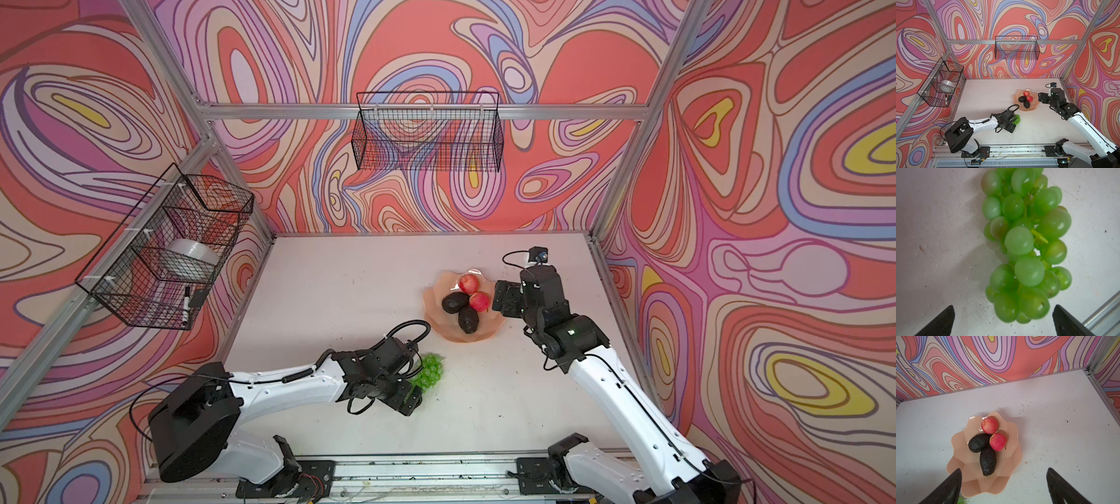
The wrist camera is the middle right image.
side shift to align with the green grapes seen at <1026, 248> (m): right: 0.016
the aluminium rail seen at <1113, 314> forward offset from the fingertips along the gripper's pointing direction (m): 0.044
the aluminium rail seen at <1113, 314> vertical displacement from fingertip boresight, wrist camera (m): down: 0.071
left/right shift for the aluminium rail seen at <1113, 314> (m): right: 0.188
